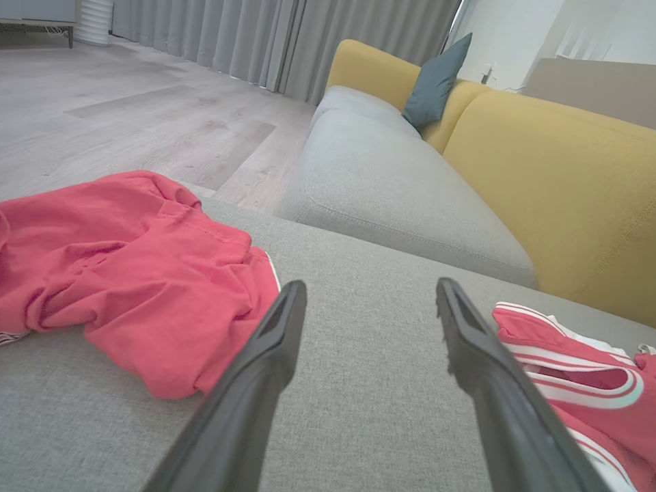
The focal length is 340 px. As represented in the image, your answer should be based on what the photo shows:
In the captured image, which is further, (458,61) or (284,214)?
(458,61)

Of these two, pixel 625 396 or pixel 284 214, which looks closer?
pixel 625 396

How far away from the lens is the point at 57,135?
1.29 m

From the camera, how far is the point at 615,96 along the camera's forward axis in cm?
102.5

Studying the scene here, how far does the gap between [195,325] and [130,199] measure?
0.510 feet

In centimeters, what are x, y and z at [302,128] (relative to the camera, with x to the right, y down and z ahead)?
(-17.6, -84.4, 248.6)

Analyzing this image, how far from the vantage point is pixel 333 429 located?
0.672ft

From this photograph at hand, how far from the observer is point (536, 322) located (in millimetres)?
295

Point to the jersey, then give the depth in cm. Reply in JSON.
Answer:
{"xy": [614, 403], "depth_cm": 21.4}

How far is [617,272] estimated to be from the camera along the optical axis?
582 mm

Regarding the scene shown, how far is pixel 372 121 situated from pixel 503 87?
3.161 feet

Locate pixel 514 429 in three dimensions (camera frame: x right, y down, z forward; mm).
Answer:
(34, 33, 55)

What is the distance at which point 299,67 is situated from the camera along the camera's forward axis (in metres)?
3.40

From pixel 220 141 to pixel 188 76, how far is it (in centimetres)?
146.4

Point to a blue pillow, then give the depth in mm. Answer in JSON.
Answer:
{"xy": [434, 82], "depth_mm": 1747}

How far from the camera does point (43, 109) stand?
1.45 m

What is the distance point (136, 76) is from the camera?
7.575 ft

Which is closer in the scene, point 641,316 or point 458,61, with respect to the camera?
point 641,316

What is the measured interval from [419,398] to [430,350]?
0.176 feet
